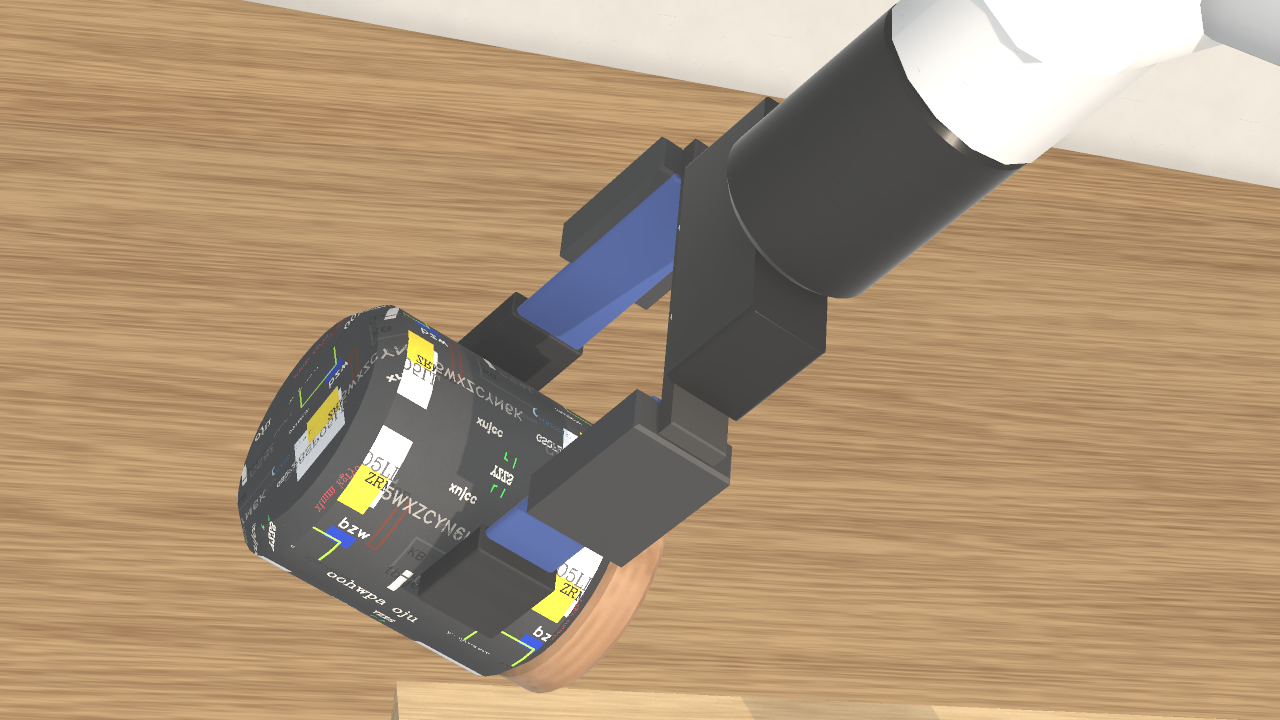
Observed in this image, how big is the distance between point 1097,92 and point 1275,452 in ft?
9.044

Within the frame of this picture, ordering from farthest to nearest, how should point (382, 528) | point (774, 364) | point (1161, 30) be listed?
point (382, 528) → point (774, 364) → point (1161, 30)

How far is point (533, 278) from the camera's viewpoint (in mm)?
3477

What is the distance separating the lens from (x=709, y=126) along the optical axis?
3.881m

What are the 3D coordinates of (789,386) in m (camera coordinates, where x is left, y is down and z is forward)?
(-0.167, 0.030, 3.356)

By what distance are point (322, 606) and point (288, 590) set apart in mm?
40

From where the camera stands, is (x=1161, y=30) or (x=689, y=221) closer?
(x=1161, y=30)

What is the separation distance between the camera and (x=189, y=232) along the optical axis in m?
3.450

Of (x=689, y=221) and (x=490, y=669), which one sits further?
(x=490, y=669)

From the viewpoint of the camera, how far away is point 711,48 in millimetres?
3959

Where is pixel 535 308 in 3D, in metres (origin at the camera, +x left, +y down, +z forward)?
(0.030, -0.015, 0.861)

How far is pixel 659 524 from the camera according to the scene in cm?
77.9

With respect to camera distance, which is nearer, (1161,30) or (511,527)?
(1161,30)

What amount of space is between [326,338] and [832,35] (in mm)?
3118

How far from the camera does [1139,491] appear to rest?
10.748 feet

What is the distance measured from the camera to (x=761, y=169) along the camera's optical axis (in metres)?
0.749

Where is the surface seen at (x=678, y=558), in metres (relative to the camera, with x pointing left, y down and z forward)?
(-0.039, 0.201, 3.036)

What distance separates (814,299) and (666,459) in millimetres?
55

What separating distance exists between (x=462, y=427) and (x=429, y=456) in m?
0.013

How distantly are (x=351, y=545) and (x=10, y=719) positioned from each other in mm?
1931

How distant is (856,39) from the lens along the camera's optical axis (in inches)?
29.15

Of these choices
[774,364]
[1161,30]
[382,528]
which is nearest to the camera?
[1161,30]

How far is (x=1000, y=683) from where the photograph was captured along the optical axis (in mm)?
2935
